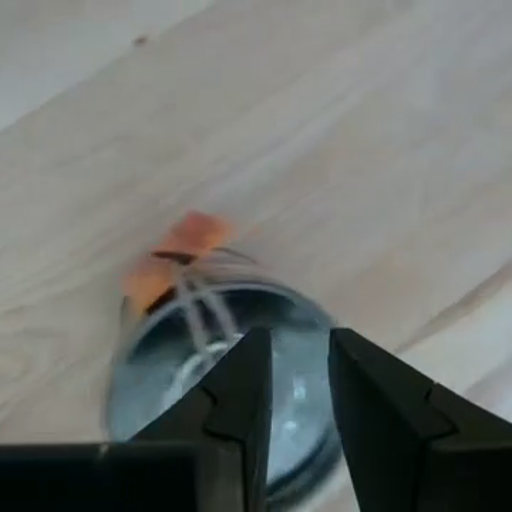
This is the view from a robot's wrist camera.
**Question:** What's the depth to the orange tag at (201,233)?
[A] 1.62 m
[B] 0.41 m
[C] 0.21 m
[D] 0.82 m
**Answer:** [C] 0.21 m

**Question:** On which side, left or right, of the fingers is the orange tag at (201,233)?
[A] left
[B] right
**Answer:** [A] left

